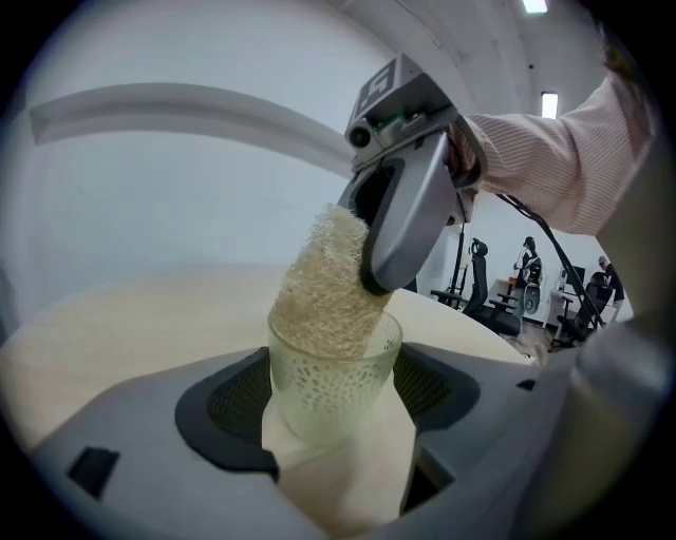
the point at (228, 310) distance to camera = 10.1 inches
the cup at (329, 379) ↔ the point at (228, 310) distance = 11.5 inches
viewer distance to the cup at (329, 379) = 1.8 inches
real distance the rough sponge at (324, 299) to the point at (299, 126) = 34.0 inches
